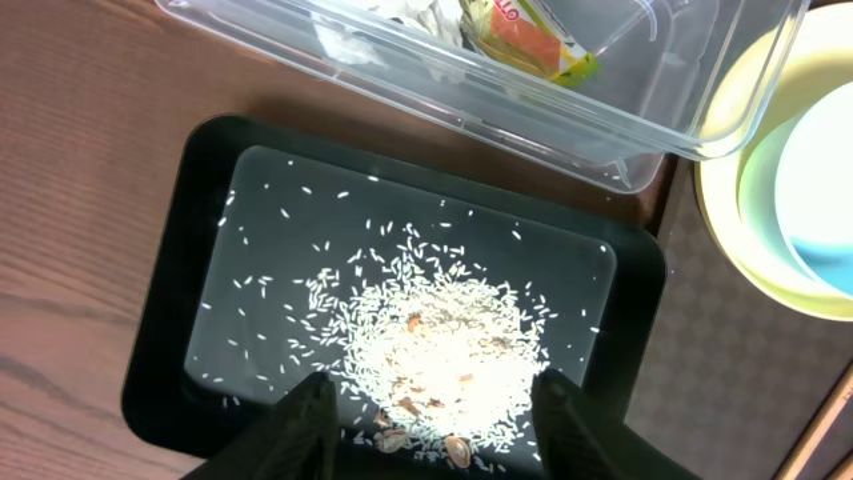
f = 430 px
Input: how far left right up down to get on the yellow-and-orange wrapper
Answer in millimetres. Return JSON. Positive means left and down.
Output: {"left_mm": -50, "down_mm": -73}
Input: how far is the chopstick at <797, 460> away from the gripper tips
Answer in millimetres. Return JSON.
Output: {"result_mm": 315}
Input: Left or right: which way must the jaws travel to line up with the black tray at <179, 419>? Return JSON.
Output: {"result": "left"}
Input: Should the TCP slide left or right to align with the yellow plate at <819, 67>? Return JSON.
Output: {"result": "right"}
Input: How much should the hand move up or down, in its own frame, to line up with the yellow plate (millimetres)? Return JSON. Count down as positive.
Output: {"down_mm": -52}
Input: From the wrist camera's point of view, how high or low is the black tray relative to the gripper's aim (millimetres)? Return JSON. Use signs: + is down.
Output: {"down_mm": 140}
